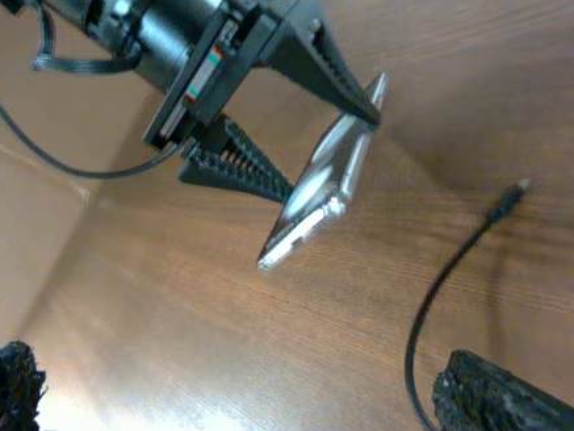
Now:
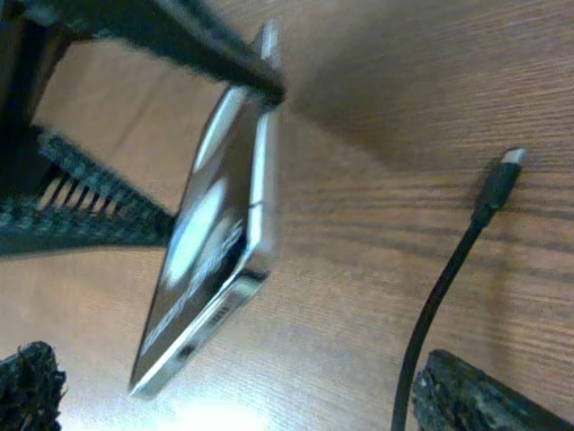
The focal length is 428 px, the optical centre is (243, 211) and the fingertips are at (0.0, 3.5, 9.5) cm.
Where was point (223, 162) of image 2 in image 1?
[332, 158]
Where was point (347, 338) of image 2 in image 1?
[391, 293]
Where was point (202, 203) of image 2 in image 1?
[316, 176]
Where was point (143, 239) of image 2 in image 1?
[273, 195]
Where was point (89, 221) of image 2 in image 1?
[247, 175]
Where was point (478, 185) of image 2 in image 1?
[496, 200]
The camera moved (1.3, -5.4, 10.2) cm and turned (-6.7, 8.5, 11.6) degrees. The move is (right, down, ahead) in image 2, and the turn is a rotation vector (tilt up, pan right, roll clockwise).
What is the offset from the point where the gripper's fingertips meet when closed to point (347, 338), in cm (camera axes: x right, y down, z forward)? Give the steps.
Match in image 1: (391, 293)
Lens distortion: small
Corrected for the turn = (391, 293) rotated by (6.7, -8.5, -11.6) degrees = (330, 217)
Disparity in y = 217 - 338 = -121 px
Pixels from centre = 217 - 211 = 6 px
Depth = (focal length · move down - pixels from centre · move ahead) / disparity = (428 · (-5.4) - 6 · 10.2) / (-121) = (-2311.2 - 61.2) / (-121) = -2372.4 / (-121) = 19.6 cm
Right of the camera = (x - centre x) · depth / focal length = (347 - 243) · 19.6 / 428 = 4.8 cm
Down from the camera = (y - centre y) · depth / focal length = (338 - 211) · 19.6 / 428 = 5.8 cm
From the fingertips = (right, down, depth) - fingertips = (4.8, 5.8, 19.6) - (0.0, 3.5, 9.5) = (4.8, 2.3, 10.1) cm
If I closed now, would that point be between the fingertips? no
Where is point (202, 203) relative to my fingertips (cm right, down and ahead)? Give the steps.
Match in image 1: (316, 176)
Lens distortion: small
Corrected for the turn = (316, 176) rotated by (6.7, -8.5, -11.6) degrees = (239, 118)
Disparity in y = 118 - 203 = -85 px
Pixels from centre = 118 - 211 = -93 px
Depth = (focal length · move down - pixels from centre · move ahead) / disparity = (428 · (-5.4) - (-93) · 10.2) / (-85) = (-2311.2 - (-948.6)) / (-85) = -1362.6 / (-85) = 16.0 cm
Right of the camera = (x - centre x) · depth / focal length = (202 - 243) · 16.0 / 428 = -1.5 cm
Down from the camera = (y - centre y) · depth / focal length = (203 - 211) · 16.0 / 428 = -0.3 cm
From the fingertips = (right, down, depth) - fingertips = (-1.5, -0.3, 16.0) - (0.0, 3.5, 9.5) = (-1.5, -3.8, 6.5) cm
If I closed now, would that point be between the fingertips? no
